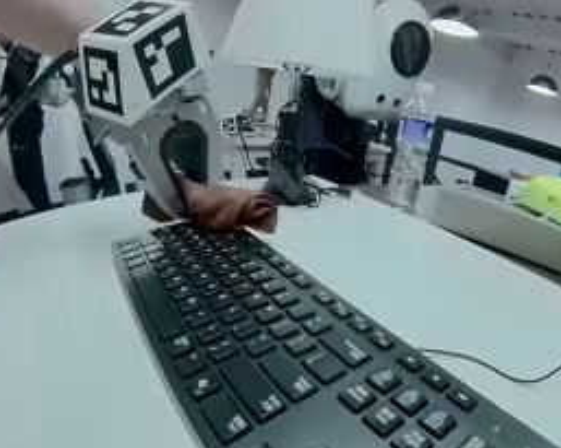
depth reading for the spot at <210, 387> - 16.3 cm
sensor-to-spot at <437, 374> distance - 15.1 cm
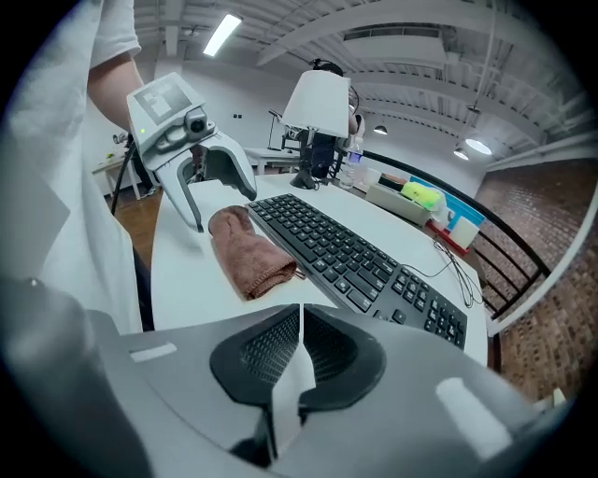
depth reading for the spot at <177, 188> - 12.5 cm
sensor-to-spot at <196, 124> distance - 11.4 cm
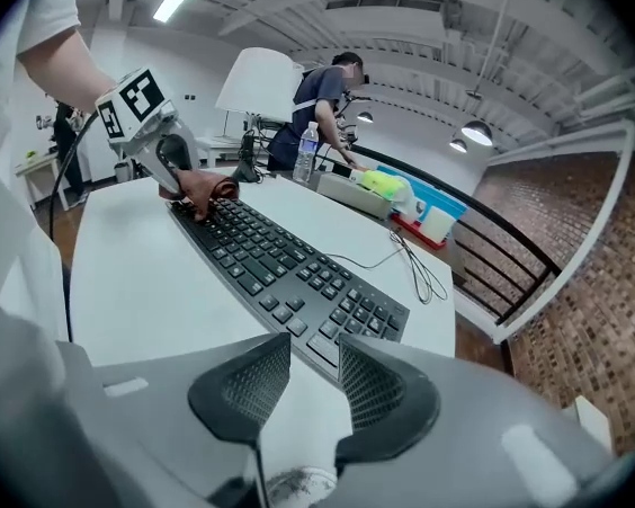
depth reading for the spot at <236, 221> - 25.2 cm
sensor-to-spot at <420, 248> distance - 41.9 cm
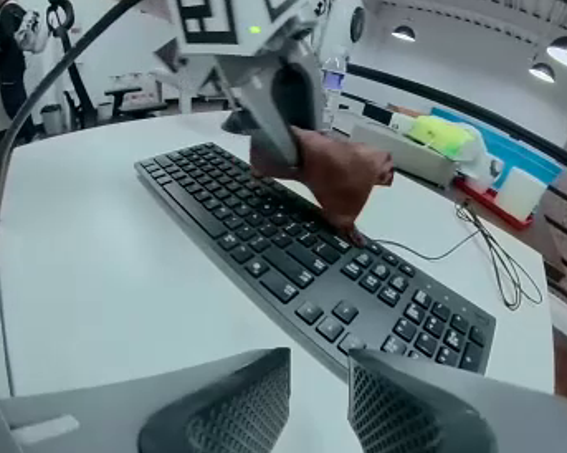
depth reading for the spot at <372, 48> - 437.7 cm
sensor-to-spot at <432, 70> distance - 374.1 cm
